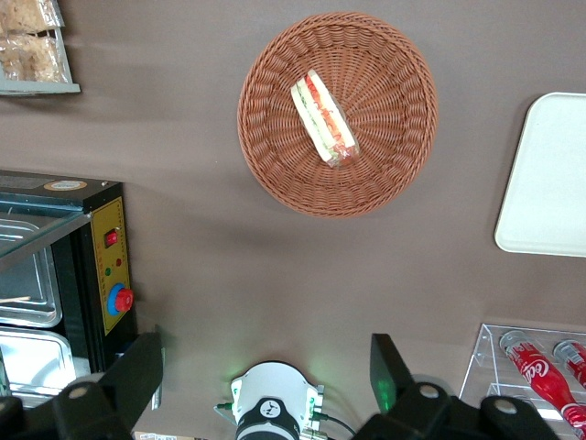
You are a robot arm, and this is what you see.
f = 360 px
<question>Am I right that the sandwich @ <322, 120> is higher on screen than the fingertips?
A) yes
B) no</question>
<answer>A)</answer>
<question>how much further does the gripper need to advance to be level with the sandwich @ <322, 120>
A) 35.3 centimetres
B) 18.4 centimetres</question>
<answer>A)</answer>
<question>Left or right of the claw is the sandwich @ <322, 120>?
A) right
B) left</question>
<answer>A)</answer>
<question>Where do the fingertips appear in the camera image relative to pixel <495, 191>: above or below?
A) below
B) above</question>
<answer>A)</answer>
